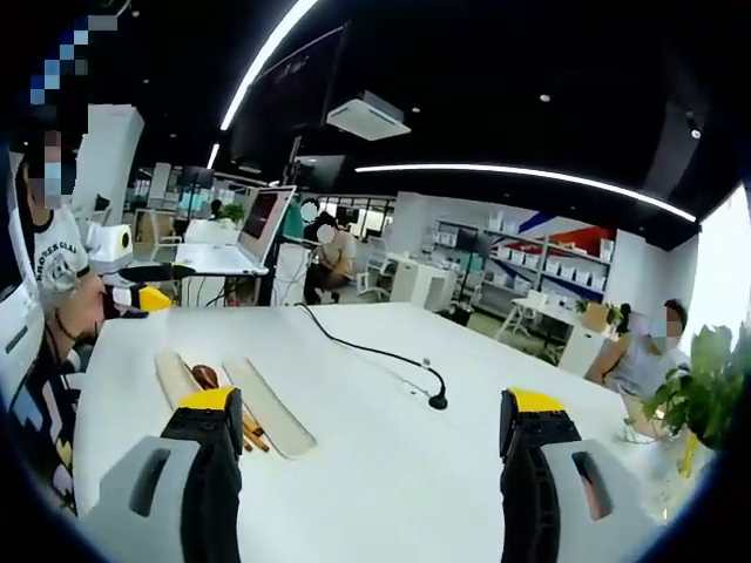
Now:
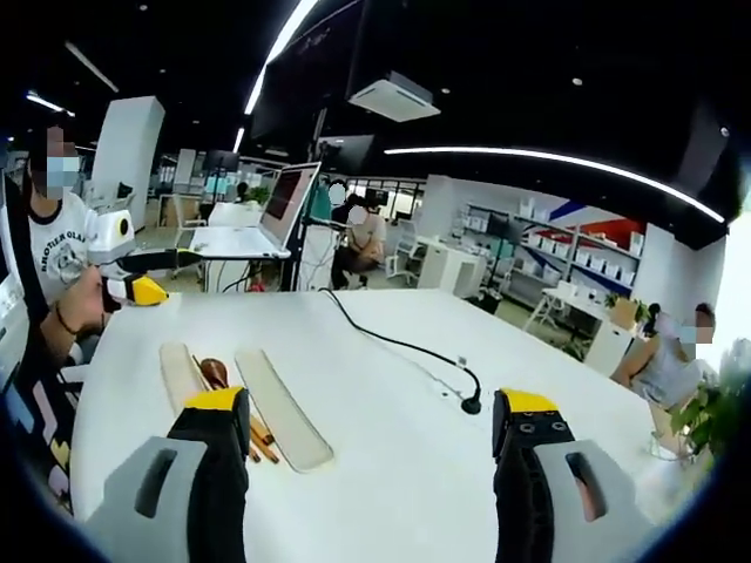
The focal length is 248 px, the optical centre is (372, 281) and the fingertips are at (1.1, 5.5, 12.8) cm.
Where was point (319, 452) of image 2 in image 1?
[305, 441]
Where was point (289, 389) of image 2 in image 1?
[275, 392]
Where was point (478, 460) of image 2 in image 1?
[447, 449]
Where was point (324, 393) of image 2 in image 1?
[305, 393]
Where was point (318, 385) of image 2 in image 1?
[299, 387]
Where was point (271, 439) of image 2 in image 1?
[261, 431]
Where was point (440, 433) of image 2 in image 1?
[412, 427]
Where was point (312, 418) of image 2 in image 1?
[297, 414]
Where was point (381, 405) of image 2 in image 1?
[356, 402]
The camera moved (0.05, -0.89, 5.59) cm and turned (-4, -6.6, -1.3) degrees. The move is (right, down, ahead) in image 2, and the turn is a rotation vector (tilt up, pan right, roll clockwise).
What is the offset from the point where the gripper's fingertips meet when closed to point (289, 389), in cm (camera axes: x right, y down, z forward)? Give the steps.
Match in image 1: (275, 392)
Lens distortion: too large to triangulate
Estimated depth ≈ 32.6 cm
Right of the camera ≈ -12.3 cm
Down from the camera ≈ 16.1 cm
From the fingertips = (right, down, depth) - fingertips = (-12.3, 16.1, 32.6) - (1.1, 5.5, 12.8) = (-13.4, 10.6, 19.8) cm
Is that point where the fingertips would close? no
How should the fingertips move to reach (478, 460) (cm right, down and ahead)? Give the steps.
Match in image 1: (447, 449)
Lens distortion: too large to triangulate
Estimated depth ≈ 25.1 cm
Right of the camera ≈ 14.5 cm
Down from the camera ≈ 24.6 cm
From the fingertips = (right, down, depth) - fingertips = (14.5, 24.6, 25.1) - (1.1, 5.5, 12.8) = (13.4, 19.1, 12.3) cm
Is that point where the fingertips would close? no
